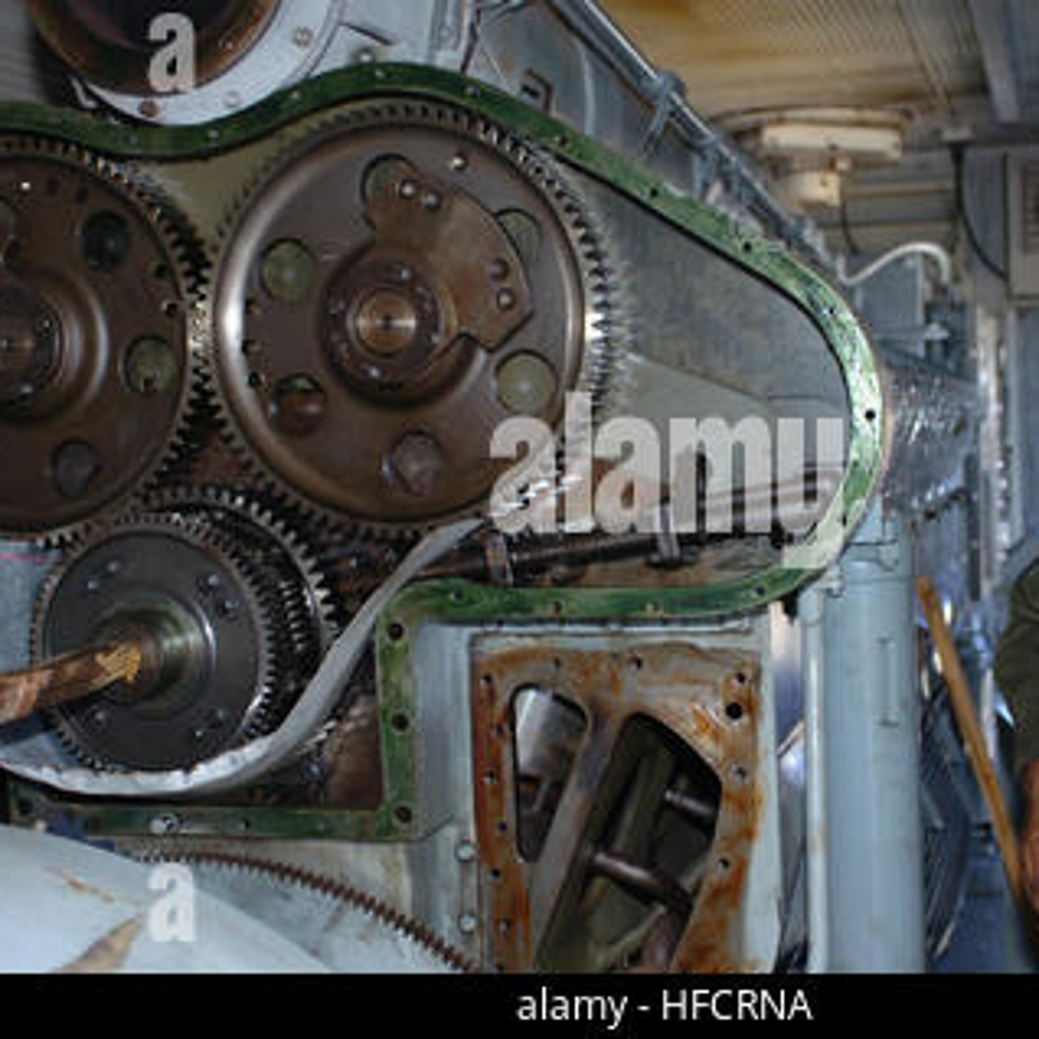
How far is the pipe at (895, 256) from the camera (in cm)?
431.6
